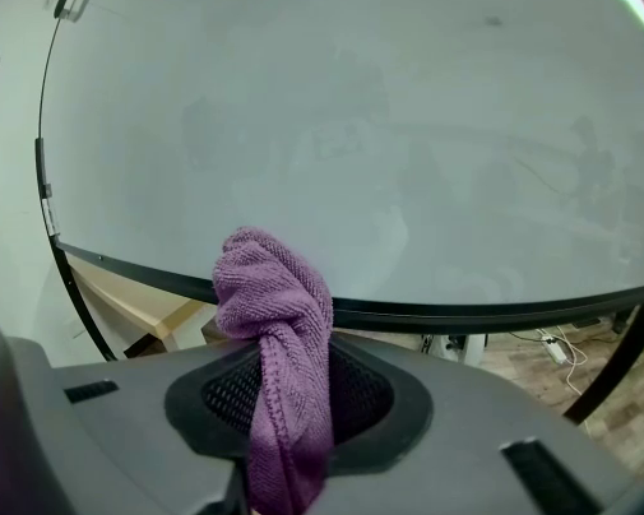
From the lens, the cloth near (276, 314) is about 9 centimeters away.
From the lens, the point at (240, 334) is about 9 centimeters away.
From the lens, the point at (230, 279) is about 9 centimeters away.
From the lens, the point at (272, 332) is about 9 centimeters away.
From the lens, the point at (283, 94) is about 9 centimeters away.
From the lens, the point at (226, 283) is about 9 centimeters away.
